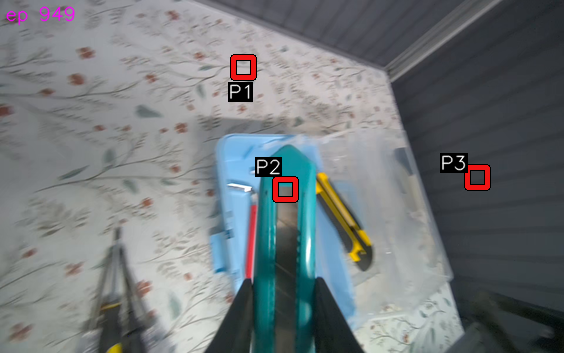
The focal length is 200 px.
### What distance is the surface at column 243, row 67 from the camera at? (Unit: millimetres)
379 millimetres

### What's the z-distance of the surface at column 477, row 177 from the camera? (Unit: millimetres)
509 millimetres

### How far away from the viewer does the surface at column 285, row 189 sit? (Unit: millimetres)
84 millimetres

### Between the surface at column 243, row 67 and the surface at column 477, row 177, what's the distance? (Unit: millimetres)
625 millimetres

